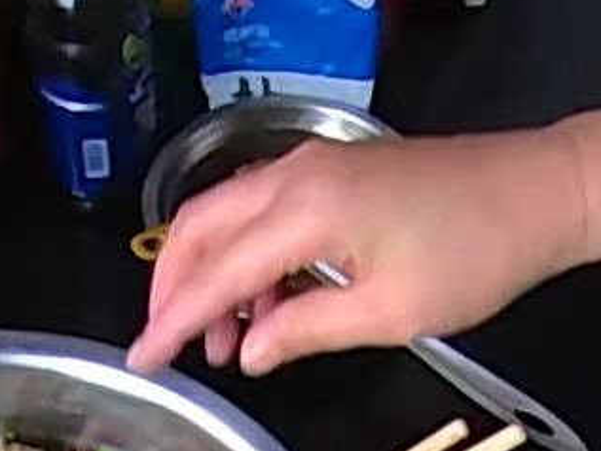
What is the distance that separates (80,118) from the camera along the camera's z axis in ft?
2.206

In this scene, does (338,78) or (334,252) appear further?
(338,78)

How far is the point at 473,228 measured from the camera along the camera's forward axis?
365mm

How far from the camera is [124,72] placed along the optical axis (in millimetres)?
654

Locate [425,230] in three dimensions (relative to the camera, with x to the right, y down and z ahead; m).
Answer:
(0.038, 0.001, 0.364)

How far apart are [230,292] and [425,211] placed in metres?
0.067

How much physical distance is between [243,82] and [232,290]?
38.1 cm

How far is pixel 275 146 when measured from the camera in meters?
0.742

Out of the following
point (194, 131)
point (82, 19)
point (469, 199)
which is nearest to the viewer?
point (469, 199)

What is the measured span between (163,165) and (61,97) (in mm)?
74

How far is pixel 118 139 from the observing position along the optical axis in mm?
691

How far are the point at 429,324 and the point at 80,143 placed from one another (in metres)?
0.362

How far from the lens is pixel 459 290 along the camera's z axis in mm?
371

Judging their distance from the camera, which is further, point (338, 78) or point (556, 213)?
point (338, 78)

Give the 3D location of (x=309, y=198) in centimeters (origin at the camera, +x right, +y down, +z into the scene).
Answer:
(0.3, -0.8, 36.4)

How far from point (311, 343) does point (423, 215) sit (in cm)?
6.1

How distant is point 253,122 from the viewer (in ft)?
2.396

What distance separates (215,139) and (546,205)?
375mm

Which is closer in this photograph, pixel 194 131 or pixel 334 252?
pixel 334 252

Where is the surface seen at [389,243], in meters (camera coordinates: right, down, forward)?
(0.027, 0.006, 0.364)

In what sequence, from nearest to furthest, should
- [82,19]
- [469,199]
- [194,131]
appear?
[469,199] < [82,19] < [194,131]

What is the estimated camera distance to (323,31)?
0.707m

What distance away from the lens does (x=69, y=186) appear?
72.5cm
